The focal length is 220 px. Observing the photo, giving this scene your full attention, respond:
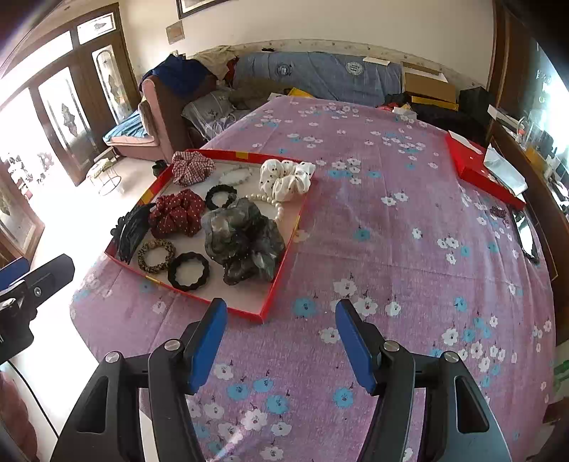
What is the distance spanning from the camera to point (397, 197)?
0.333 meters

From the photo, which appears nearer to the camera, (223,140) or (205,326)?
(205,326)

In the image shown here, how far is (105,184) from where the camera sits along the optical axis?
75.02 inches

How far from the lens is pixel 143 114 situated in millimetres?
1343

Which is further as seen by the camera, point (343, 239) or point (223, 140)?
point (223, 140)

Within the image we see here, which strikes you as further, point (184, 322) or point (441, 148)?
point (441, 148)

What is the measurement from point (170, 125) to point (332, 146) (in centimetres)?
165.7

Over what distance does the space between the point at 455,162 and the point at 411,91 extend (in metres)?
0.900

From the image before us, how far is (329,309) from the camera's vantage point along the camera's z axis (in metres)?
0.235

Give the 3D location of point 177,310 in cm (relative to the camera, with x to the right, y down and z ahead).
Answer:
(-12.6, 7.9, 23.8)

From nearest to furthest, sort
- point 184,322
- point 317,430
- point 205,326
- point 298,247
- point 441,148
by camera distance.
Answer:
point 205,326 → point 317,430 → point 184,322 → point 298,247 → point 441,148

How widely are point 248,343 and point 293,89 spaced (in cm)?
173.7

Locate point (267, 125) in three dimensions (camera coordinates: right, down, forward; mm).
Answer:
(-35, -313, 508)

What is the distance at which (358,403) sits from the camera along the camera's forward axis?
169 mm

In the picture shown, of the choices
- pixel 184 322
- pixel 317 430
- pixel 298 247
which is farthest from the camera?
pixel 298 247

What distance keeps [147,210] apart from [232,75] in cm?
198.5

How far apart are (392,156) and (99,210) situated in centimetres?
242.8

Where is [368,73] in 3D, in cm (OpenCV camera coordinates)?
(62.4, -123.4, 110.3)

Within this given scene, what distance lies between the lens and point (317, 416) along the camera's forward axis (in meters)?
0.165

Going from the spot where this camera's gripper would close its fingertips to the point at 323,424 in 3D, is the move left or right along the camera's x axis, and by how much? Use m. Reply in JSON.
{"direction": "right", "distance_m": 0.040}

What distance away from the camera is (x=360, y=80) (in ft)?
3.817

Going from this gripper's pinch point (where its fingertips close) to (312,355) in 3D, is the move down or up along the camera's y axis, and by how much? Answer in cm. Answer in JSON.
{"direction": "down", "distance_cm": 7.7}

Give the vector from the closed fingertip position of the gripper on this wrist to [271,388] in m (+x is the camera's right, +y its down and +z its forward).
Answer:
(-0.011, 0.106, 0.056)

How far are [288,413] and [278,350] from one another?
0.070 metres

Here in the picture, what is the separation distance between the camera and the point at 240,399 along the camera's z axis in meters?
0.178

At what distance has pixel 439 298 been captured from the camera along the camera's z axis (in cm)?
22.6

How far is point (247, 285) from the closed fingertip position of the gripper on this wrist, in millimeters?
130
